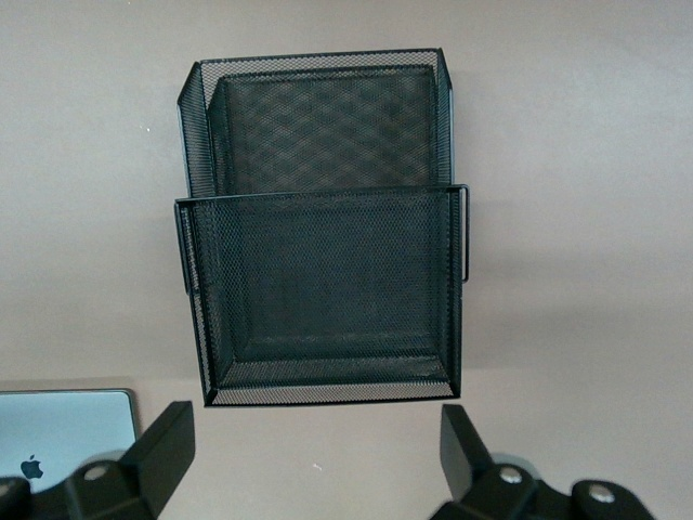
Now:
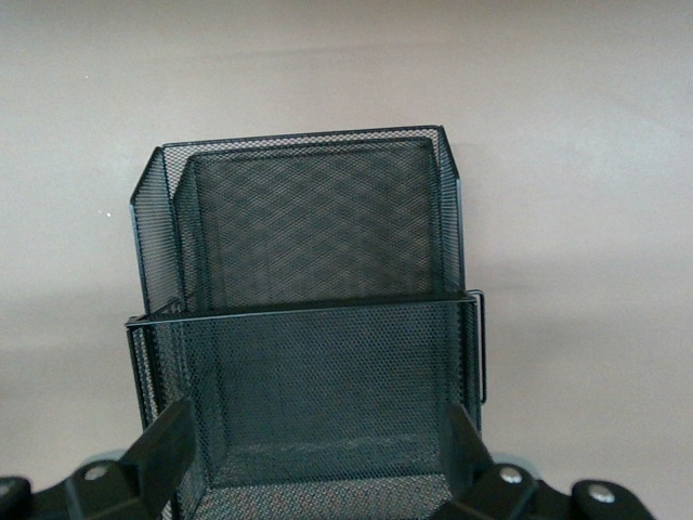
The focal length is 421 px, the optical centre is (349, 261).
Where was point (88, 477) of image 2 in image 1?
on the gripper
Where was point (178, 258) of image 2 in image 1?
[211, 162]
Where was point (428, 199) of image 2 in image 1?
[429, 121]
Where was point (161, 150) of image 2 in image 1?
[199, 65]
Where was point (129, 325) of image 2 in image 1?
[178, 201]
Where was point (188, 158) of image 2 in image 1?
[219, 78]
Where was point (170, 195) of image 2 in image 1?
[206, 106]
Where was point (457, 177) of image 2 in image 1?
[450, 88]
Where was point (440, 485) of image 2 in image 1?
[428, 362]
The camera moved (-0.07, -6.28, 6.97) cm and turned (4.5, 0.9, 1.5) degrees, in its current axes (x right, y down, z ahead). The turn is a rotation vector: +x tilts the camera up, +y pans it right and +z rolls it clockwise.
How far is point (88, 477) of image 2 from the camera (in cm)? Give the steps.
Match in image 1: it moves with the camera, so can't triangulate
Estimated depth ≈ 10.2 cm
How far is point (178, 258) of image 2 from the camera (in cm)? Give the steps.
Match in image 1: (211, 162)
Lens distortion: small
With the camera's turn undone = (211, 162) rotated by (-4.5, -0.9, -1.5) degrees = (204, 200)
Disparity in y = 200 − 258 = -58 px
Pixels from centre = 200 − 261 = -61 px
Depth = (focal length × move down − pixels from centre × move ahead) ÷ disparity = (421 × (-6.28) − (-61) × 6.97) ÷ (-58) = (-2643.88 − (-425.17)) ÷ (-58) = -2218.71 ÷ (-58) = 38.3 cm
